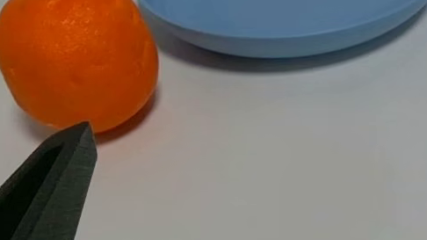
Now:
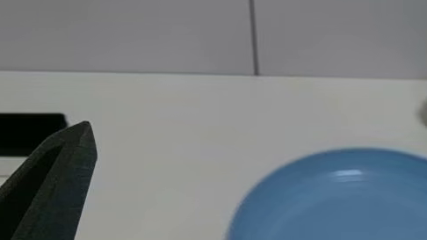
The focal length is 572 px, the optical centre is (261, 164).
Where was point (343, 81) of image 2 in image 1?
out of view
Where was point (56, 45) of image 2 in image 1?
out of view
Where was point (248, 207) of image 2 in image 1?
out of view
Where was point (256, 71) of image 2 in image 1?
out of view
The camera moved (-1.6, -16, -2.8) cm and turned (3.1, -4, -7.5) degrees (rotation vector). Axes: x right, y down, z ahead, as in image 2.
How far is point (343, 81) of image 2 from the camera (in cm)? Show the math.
Match in image 1: out of view, so can't triangulate
Depth ≈ 60.1 cm
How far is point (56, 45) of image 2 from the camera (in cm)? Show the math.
Match in image 1: out of view, so can't triangulate
Depth ≈ 63.2 cm
